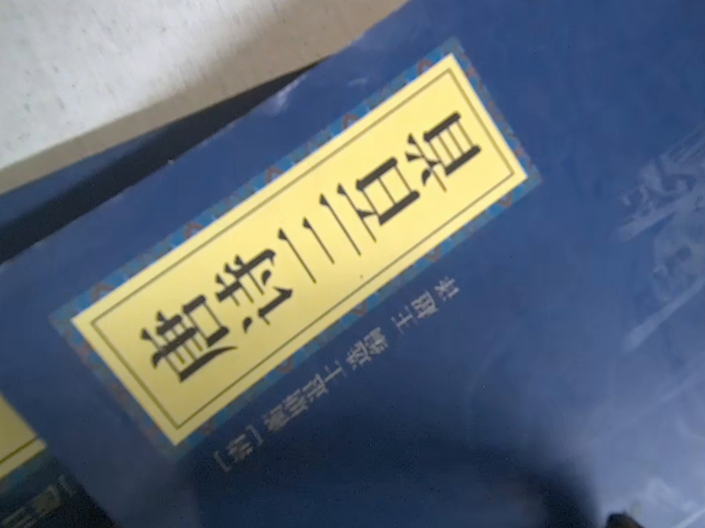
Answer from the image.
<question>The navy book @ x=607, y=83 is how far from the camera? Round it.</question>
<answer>10 cm</answer>
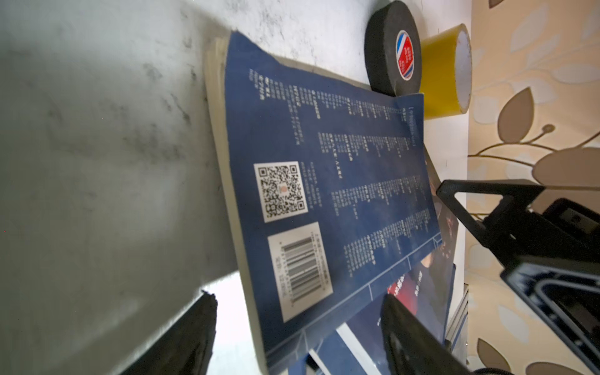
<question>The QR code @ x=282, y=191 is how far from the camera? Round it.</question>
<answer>10 cm</answer>
